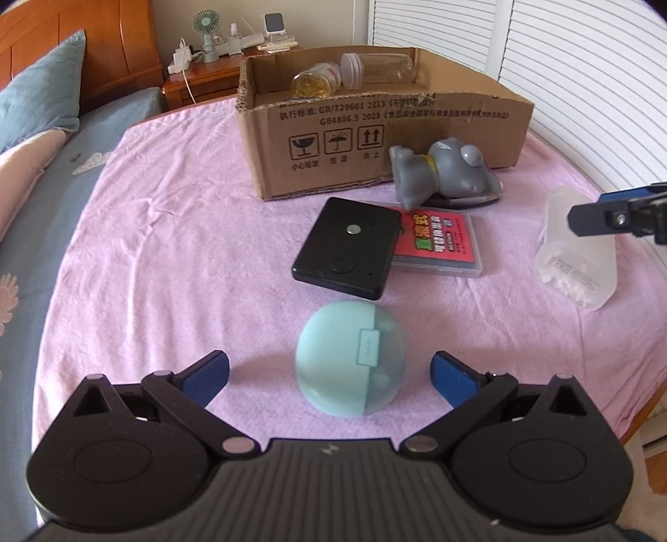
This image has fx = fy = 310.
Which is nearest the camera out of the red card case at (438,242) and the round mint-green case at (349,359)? the round mint-green case
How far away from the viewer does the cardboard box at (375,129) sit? about 7.8 in
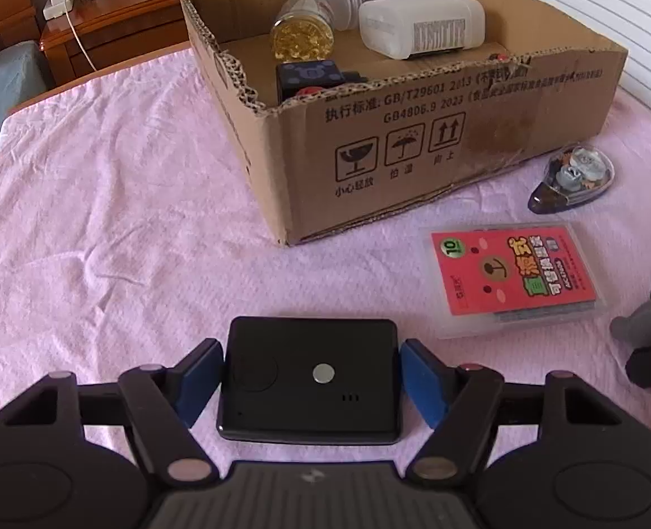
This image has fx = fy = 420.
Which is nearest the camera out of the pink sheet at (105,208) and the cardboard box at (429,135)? the cardboard box
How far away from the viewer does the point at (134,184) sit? about 9.1 in
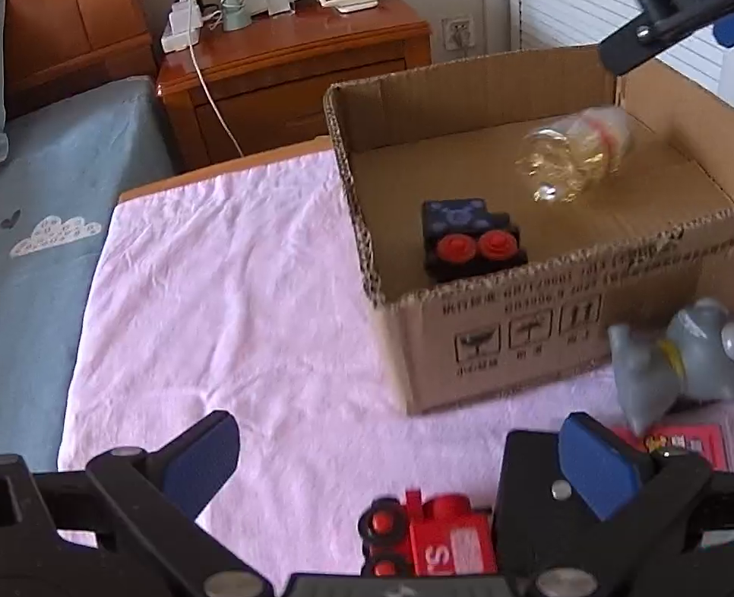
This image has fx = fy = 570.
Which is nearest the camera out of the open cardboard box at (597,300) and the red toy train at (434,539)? the red toy train
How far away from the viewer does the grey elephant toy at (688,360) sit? about 8.2 in
